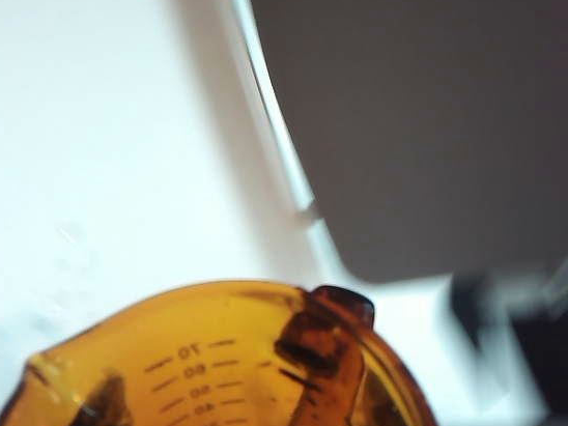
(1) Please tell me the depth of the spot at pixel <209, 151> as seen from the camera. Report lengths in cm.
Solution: approx. 42.1 cm
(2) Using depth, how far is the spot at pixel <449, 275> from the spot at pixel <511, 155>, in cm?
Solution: approx. 13.2 cm
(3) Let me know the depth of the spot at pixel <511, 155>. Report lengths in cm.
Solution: approx. 39.5 cm
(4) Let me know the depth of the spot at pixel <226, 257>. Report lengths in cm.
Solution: approx. 41.1 cm
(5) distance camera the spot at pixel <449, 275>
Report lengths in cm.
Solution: approx. 46.2 cm
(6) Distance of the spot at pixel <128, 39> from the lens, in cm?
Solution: approx. 35.8 cm
